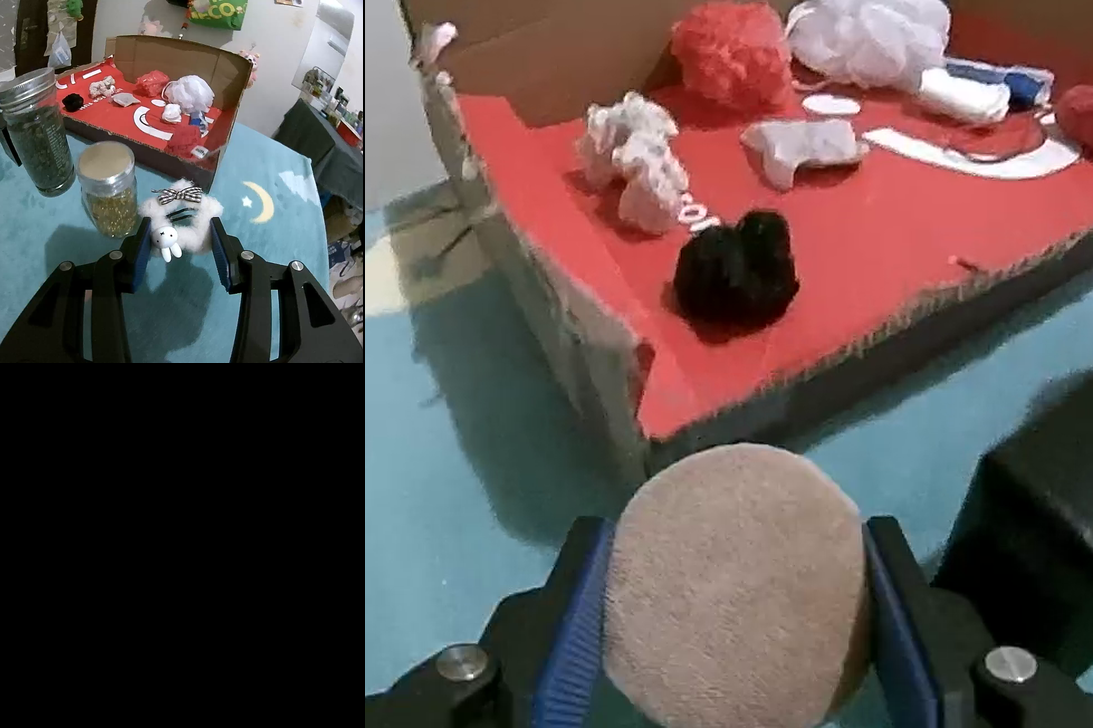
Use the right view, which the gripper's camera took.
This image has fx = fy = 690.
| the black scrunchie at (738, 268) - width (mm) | 40 |
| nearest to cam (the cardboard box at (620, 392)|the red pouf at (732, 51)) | cardboard box |
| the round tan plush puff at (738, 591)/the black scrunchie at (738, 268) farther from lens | black scrunchie |
